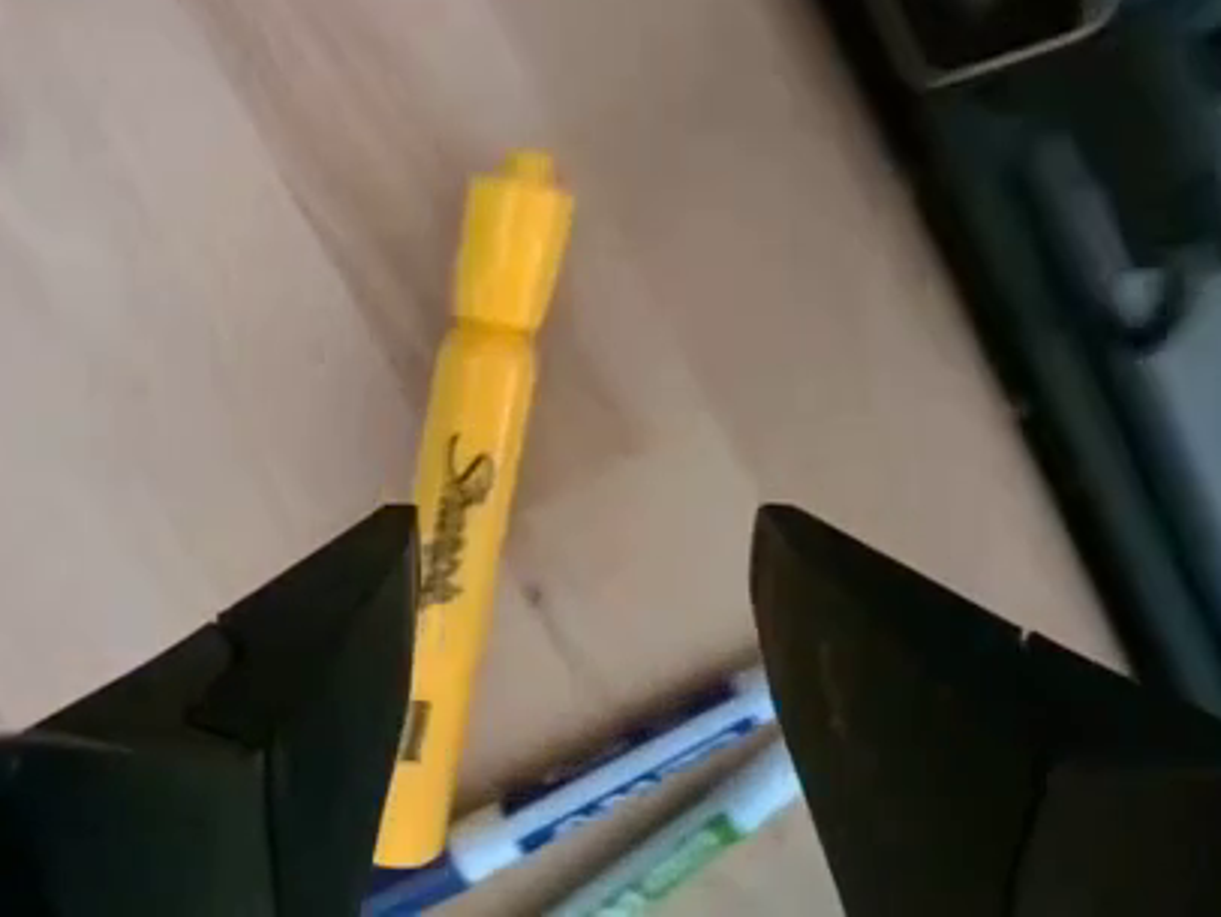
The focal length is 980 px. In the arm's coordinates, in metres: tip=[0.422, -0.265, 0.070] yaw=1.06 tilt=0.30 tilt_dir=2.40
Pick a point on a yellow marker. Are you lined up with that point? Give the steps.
Yellow marker: pixel (470, 479)
Going straight down, the gripper lands at: (531, 467)
Gap right in the image ≈ -0.012 m
Gap up in the image ≈ 0.000 m
Image right, in the arm's axes = (cos(yaw), sin(yaw)) = (cos(1.06), sin(1.06)) = (0.489, 0.872)
Image up, in the arm's axes = (-sin(yaw), cos(yaw)) = (-0.872, 0.489)
Move = gap right · image right + gap up · image up = -0.012 · (0.489, 0.872) + 0.000 · (-0.872, 0.489) = (-0.006, -0.010) m
New position = tip + move = (0.422, -0.265) + (-0.006, -0.010) = (0.416, -0.275) m
Length of the move = √((-0.006)² + (-0.010)²) = 0.012 m
Lined up (within 0.02 m)? 0.012 < 0.02, so yes
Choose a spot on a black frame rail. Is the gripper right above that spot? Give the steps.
Black frame rail: pixel (1069, 371)
Going straight down, the gripper lands at: (531, 467)
Gap right in the image ≈ 0.102 m
Gap up in the image ≈ 0.017 m
Image right, in the arm's axes = (cos(yaw), sin(yaw)) = (cos(1.06), sin(1.06)) = (0.489, 0.872)
Image up, in the arm's axes = (-sin(yaw), cos(yaw)) = (-0.872, 0.489)
Move = gap right · image right + gap up · image up = 0.102 · (0.489, 0.872) + 0.017 · (-0.872, 0.489) = (0.035, 0.097) m
New position = tip + move = (0.422, -0.265) + (0.035, 0.097) = (0.457, -0.168) m
Length of the move = √(0.035² + 0.097²) = 0.103 m
Lined up (within 0.02 m)? 0.103 ≥ 0.02, so no
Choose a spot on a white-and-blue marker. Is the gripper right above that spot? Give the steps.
White-and-blue marker: pixel (612, 774)
Going straight down, the gripper lands at: (531, 467)
Gap right in the image ≈ 0.013 m
Gap up in the image ≈ -0.056 m
Image right, in the arm's axes = (cos(yaw), sin(yaw)) = (cos(1.06), sin(1.06)) = (0.489, 0.872)
Image up, in the arm's axes = (-sin(yaw), cos(yaw)) = (-0.872, 0.489)
Move = gap right · image right + gap up · image up = 0.013 · (0.489, 0.872) + (-0.056) · (-0.872, 0.489) = (0.055, -0.016) m
New position = tip + move = (0.422, -0.265) + (0.055, -0.016) = (0.477, -0.281) m
Length of the move = √(0.055² + (-0.016)²) = 0.057 m
Lined up (within 0.02 m)? 0.057 ≥ 0.02, so no
